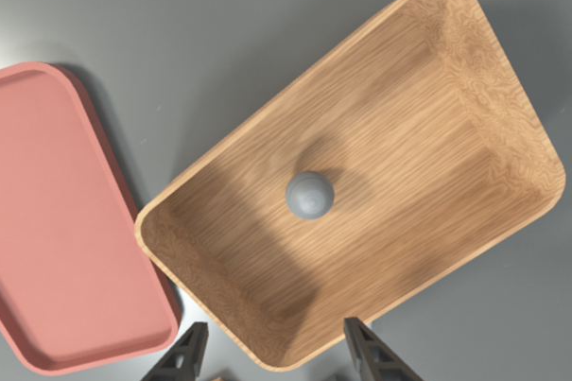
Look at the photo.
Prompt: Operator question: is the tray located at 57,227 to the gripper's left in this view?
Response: Yes.

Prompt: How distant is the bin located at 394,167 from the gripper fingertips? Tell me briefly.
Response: That's about 18.1 cm.

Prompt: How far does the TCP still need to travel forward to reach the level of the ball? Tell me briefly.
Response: Still 10.1 cm.

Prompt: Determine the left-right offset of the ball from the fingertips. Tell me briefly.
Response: Something like 2.7 cm to the right.

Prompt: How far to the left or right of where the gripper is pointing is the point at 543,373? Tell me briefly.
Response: I'd say 29.2 cm to the right.

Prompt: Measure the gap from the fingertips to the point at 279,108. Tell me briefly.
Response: About 17.0 cm straight-line.

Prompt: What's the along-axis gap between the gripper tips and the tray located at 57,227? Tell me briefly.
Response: About 13.8 cm.

